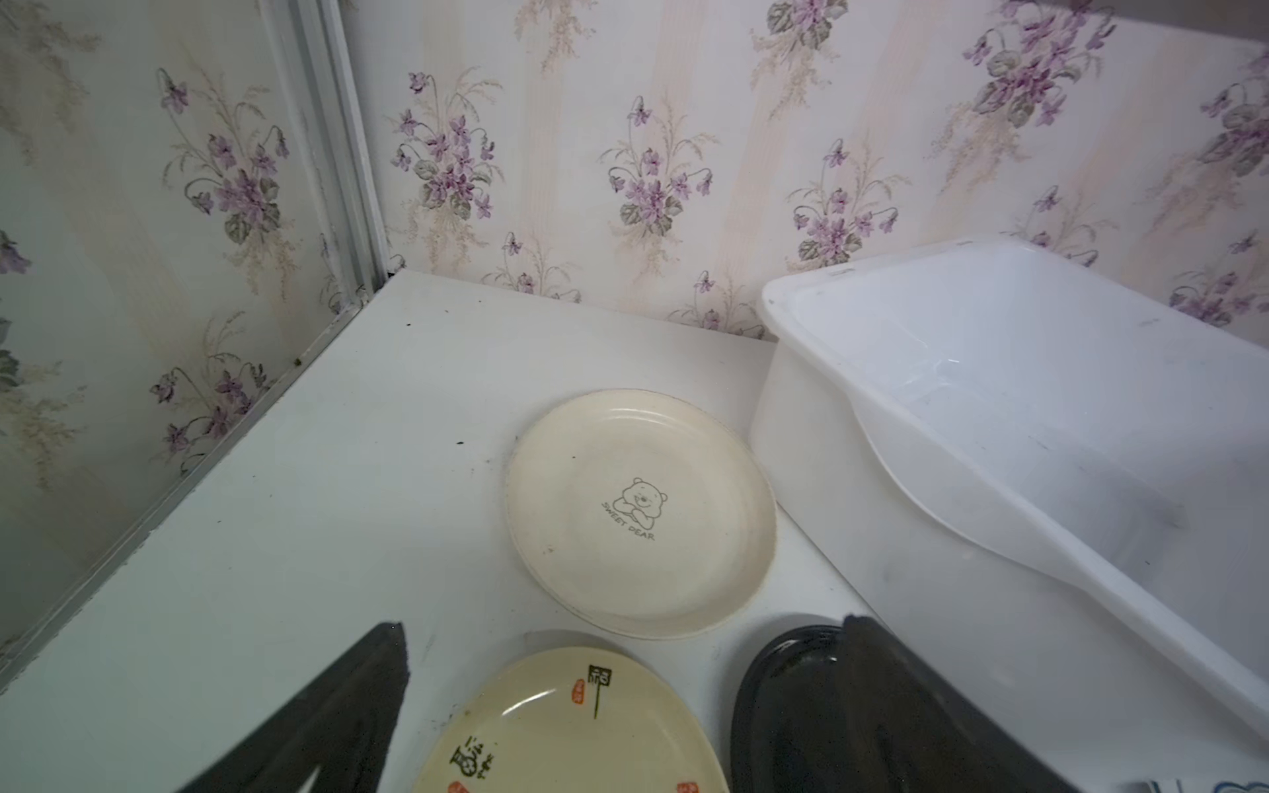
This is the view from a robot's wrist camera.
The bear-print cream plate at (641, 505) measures 19.6 cm across.
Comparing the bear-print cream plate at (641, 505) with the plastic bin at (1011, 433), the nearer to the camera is the bear-print cream plate.
